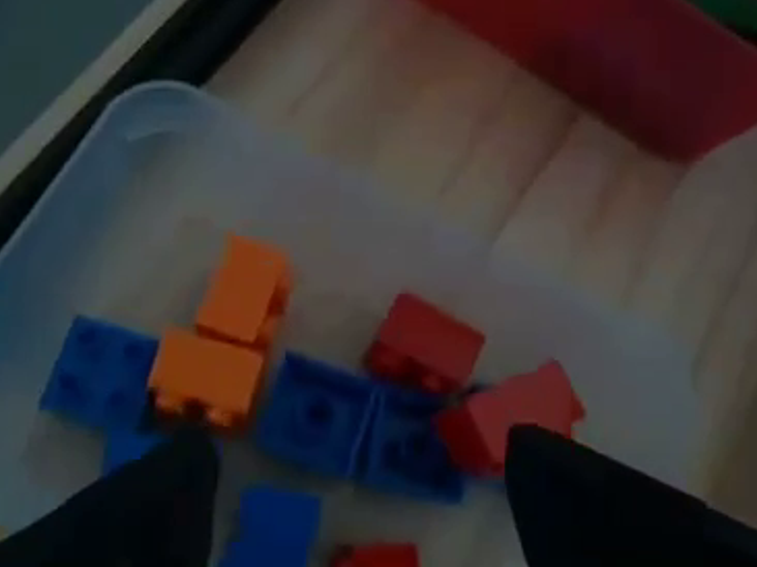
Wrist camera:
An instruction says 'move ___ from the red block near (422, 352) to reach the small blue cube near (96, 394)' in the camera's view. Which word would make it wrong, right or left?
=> right
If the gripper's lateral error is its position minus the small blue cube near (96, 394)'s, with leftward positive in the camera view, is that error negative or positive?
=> negative
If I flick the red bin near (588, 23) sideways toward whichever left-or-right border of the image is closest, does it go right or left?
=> right
